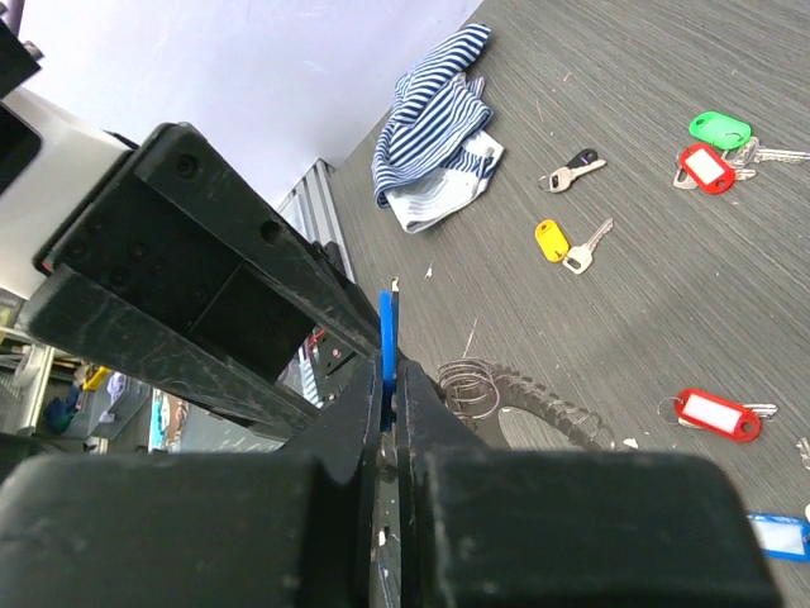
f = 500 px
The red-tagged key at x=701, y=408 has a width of 21 mm.
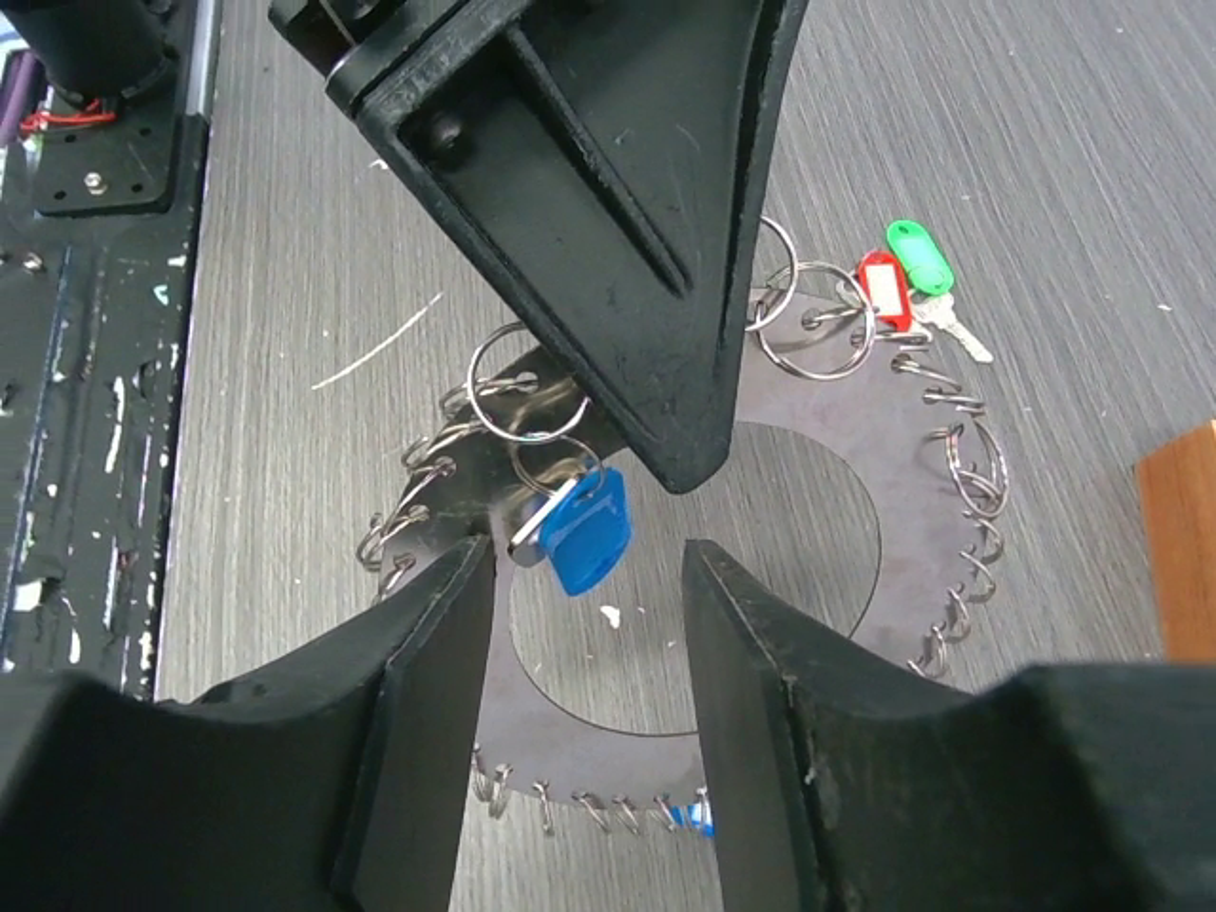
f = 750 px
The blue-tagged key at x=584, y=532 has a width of 20 mm.
